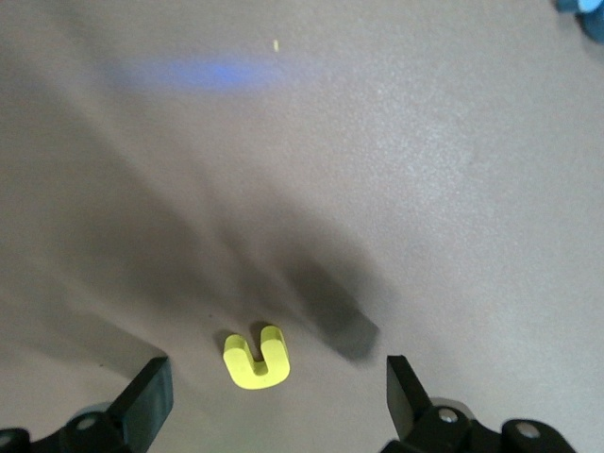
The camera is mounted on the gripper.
### please estimate depth for the yellow letter seen at <257, 378>
[centimetres] A rough figure will do. Write numbers in words.
fourteen centimetres

### Is the separation between point <16, 190> and the camera under 30 centimetres? Write 1 for yes and 0 for no.
1

### Is point <536, 199> located more distant from the camera compared to point <576, 307>? Write 1 for yes and 0 for no.
0

